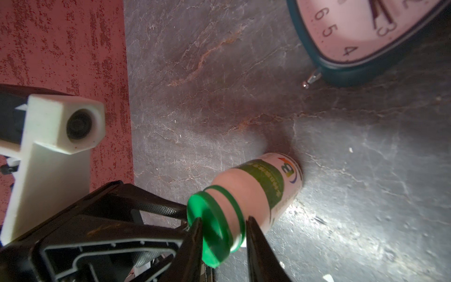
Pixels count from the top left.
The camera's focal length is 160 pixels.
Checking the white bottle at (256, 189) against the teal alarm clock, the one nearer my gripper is the white bottle.
